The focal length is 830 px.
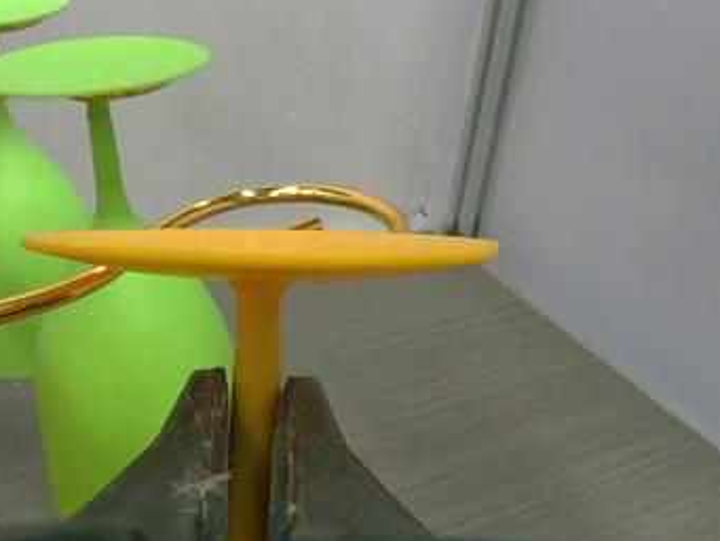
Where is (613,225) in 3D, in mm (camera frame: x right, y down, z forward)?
(205, -36, 706)

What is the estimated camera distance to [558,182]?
753 mm

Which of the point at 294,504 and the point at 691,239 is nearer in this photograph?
the point at 294,504

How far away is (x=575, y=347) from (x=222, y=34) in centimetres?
36.2

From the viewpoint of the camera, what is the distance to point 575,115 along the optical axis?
0.724 m

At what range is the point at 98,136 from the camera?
25.9 cm

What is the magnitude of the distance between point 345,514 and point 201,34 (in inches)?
23.35

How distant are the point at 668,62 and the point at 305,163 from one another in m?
0.294

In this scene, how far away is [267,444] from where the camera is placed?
0.115 meters

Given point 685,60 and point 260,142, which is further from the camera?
point 260,142

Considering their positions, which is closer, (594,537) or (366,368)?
(594,537)

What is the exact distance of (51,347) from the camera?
0.958ft

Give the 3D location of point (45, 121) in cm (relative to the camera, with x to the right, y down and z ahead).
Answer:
(-23.4, -11.1, 59.7)

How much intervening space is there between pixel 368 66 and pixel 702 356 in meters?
0.351

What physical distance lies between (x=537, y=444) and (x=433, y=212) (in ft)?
1.118

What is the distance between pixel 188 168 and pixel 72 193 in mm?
287

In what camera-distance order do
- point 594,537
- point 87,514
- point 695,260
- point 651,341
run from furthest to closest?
point 651,341
point 695,260
point 594,537
point 87,514

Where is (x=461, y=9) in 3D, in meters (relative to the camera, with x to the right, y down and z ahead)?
(0.086, -0.226, 0.741)

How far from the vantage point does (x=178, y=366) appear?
290 mm

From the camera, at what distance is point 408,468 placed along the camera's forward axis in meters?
0.512

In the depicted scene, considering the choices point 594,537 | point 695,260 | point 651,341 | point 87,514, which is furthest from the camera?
point 651,341

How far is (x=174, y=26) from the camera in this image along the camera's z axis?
2.017ft

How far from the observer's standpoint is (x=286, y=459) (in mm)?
102
